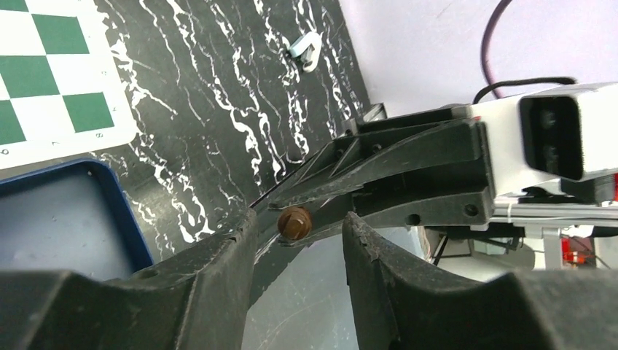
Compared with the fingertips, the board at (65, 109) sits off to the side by 8.9 inches to the left.
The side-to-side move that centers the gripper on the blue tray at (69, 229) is 8.6 inches to the left.
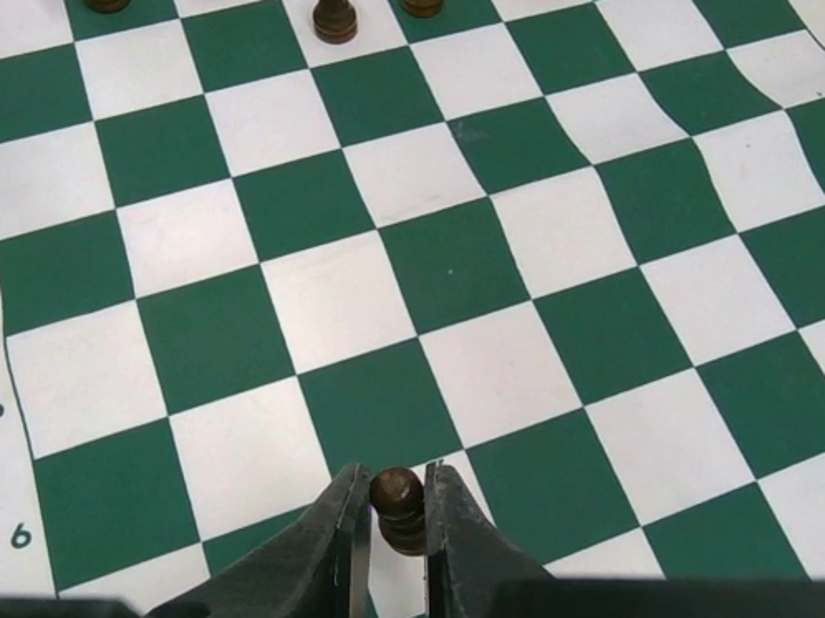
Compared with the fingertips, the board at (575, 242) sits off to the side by 2.1 inches to the right.
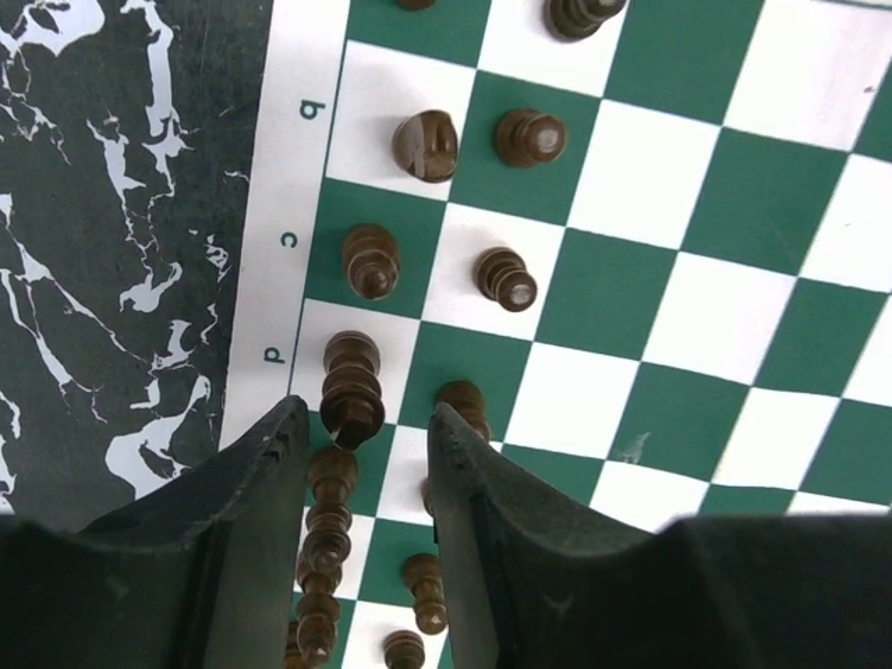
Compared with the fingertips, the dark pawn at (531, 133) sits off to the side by 1.6 inches to the right.
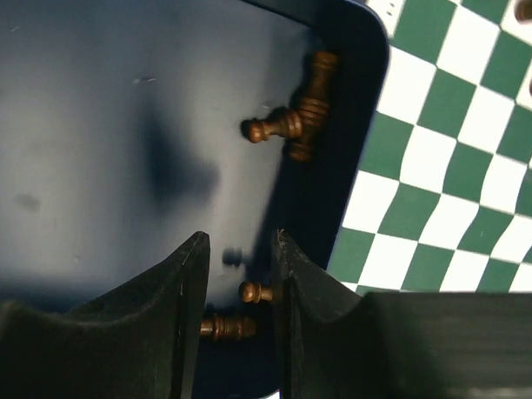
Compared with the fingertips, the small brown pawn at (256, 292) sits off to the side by 0.3 inches to the right.
